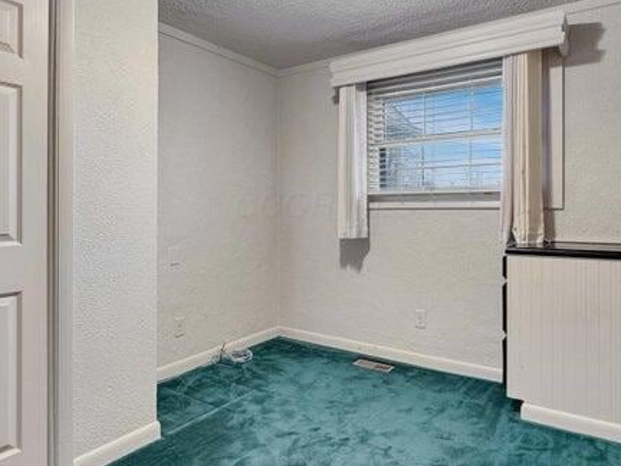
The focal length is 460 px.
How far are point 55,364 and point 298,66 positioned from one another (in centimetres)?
291

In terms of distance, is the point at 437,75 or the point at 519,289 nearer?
the point at 519,289

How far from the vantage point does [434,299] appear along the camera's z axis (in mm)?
3314

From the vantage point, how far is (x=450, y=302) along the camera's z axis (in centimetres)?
324

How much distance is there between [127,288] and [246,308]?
170 centimetres

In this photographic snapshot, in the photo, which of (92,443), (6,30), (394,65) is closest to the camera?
(6,30)

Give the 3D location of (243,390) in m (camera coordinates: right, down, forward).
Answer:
(-0.41, 0.97, 2.96)

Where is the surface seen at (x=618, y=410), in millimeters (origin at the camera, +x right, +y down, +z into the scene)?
(1515, 866, 2276)

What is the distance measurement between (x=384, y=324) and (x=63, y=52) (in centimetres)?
272

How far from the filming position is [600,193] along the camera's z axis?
2.65 m

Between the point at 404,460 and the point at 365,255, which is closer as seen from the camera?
the point at 404,460

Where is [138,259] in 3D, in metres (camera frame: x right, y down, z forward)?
(-0.82, 0.12, 2.23)

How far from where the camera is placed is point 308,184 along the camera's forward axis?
3912 millimetres

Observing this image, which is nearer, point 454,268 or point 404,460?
point 404,460

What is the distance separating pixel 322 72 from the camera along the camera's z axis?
3.76 metres

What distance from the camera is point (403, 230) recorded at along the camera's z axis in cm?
344

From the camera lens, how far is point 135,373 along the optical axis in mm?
2254

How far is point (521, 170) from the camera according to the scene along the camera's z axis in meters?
2.71

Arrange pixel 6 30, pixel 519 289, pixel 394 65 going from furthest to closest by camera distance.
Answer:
pixel 394 65, pixel 519 289, pixel 6 30

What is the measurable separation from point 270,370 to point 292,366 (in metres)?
0.17

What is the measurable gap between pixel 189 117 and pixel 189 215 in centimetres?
70

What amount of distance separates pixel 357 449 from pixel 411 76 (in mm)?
2480

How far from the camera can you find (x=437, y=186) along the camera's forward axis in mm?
3277
